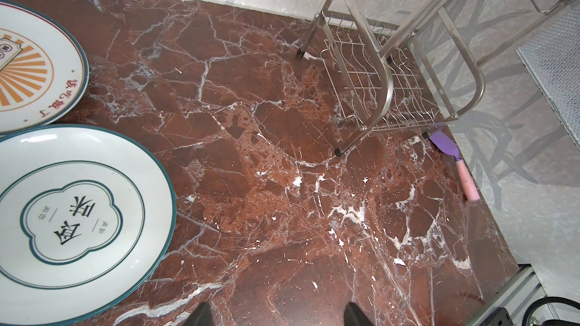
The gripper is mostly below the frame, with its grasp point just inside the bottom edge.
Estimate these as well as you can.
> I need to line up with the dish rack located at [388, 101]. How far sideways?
I need to move sideways to line up with the dish rack, and the move is 162 mm right.
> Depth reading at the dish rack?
The range from the camera to the dish rack is 324 mm.
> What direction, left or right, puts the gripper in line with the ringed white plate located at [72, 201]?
With the gripper as reference, the ringed white plate located at [72, 201] sits to the left.
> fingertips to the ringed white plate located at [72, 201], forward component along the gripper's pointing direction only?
Along the gripper's pointing direction, the ringed white plate located at [72, 201] lies ahead of the fingertips by 159 mm.
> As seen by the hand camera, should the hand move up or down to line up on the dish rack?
For the fingers to point right at the dish rack, the wrist-cam view says move up.
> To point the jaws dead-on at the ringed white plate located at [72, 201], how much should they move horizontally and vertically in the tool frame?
To center the ringed white plate located at [72, 201] on the tool axis, the gripper moves 234 mm left and 34 mm down.
